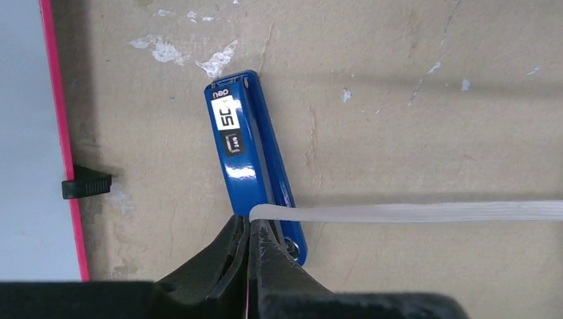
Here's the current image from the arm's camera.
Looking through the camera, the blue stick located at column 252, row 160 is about 199 mm away.
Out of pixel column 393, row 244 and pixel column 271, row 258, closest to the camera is pixel column 271, row 258.
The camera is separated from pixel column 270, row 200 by 213 mm.
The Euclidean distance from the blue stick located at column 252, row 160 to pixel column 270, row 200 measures 30 mm.
